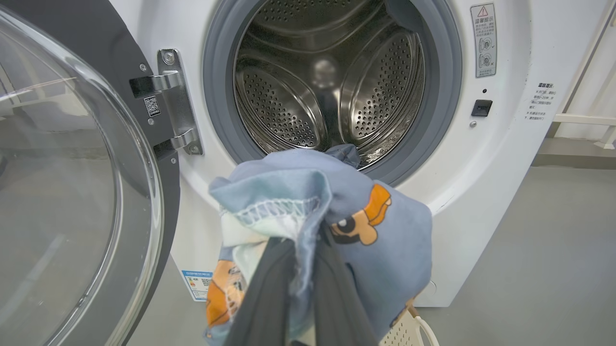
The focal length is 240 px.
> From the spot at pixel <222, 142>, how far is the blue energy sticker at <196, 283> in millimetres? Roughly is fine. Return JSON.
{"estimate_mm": 324}
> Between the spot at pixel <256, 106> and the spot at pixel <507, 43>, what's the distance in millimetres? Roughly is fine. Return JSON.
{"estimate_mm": 561}
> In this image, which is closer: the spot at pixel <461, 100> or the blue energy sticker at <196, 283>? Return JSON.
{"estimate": "spot at pixel <461, 100>"}
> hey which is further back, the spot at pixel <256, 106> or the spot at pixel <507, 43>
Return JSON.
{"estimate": "spot at pixel <256, 106>"}
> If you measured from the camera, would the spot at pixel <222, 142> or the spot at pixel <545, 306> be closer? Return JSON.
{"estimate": "spot at pixel <222, 142>"}
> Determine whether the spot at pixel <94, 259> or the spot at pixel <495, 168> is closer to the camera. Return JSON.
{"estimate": "spot at pixel <94, 259>"}
